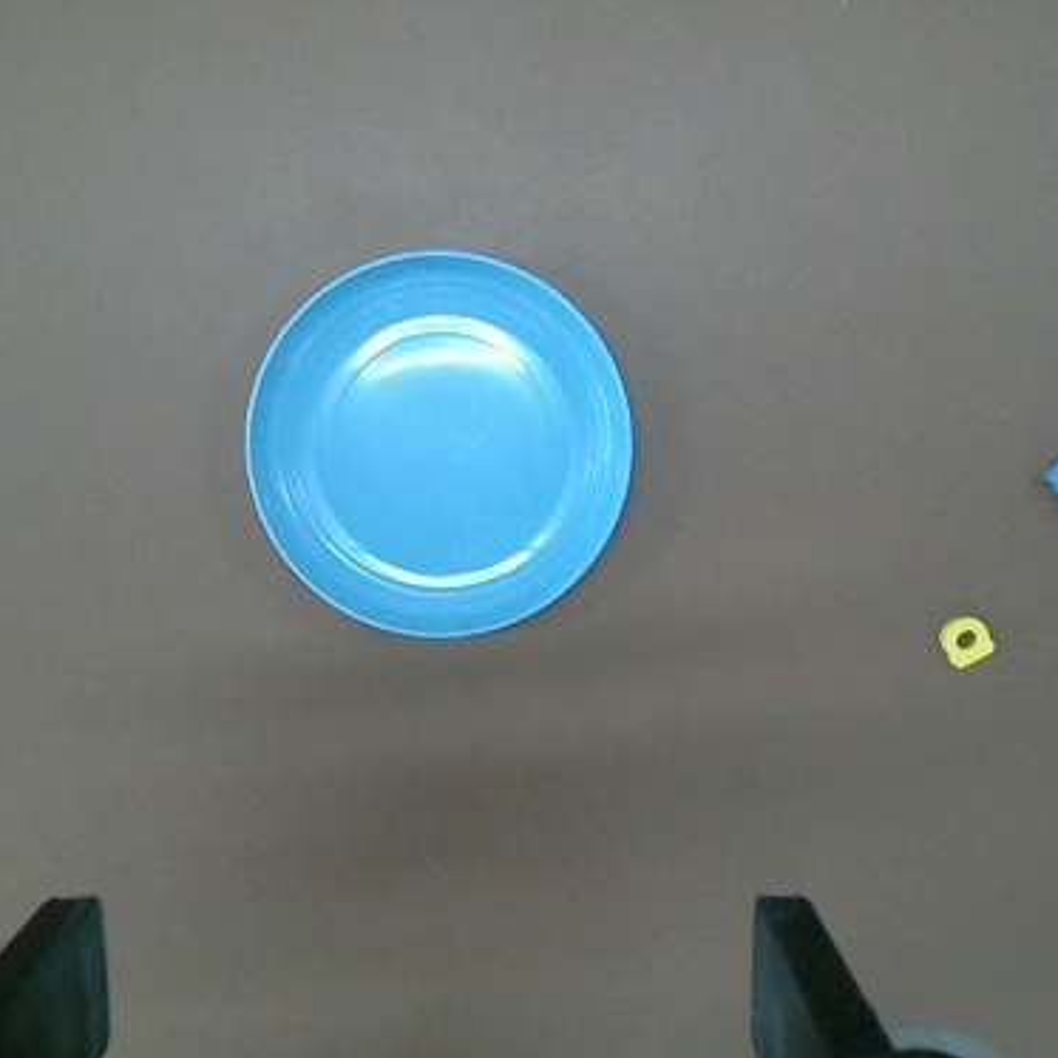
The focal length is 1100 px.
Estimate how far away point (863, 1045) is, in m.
0.12
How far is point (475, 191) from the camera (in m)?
0.57
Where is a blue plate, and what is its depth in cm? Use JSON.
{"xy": [441, 421], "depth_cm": 58.1}
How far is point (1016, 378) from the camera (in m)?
0.58
